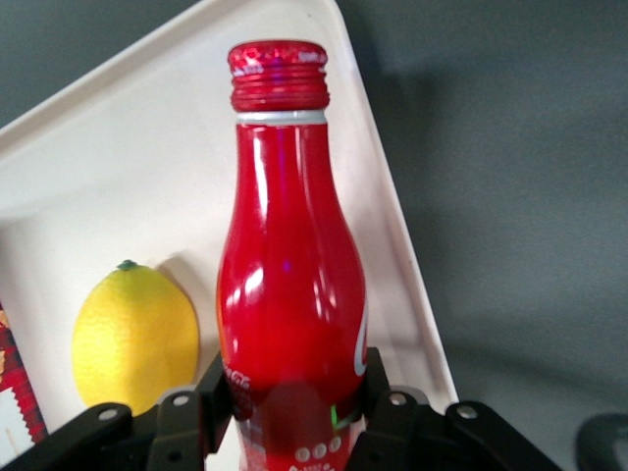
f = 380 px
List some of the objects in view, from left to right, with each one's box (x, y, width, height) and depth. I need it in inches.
- white plastic tray: [0, 0, 456, 431], 7.9 in
- yellow lemon: [72, 260, 127, 155], 6.4 in
- black plastic part: [576, 414, 52, 57], 6.0 in

